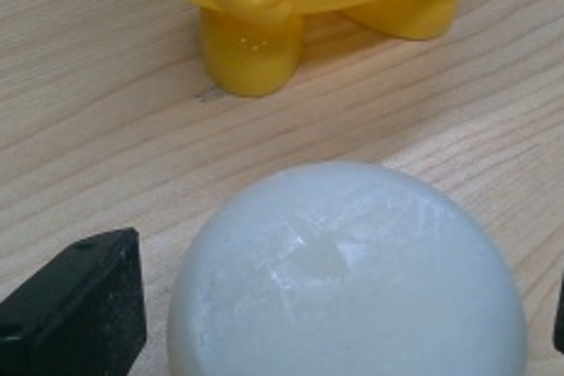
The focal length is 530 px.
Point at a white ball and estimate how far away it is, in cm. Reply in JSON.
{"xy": [345, 316], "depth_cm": 9.0}
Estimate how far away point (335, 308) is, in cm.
9.0
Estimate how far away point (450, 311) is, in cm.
9.2
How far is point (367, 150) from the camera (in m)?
0.154
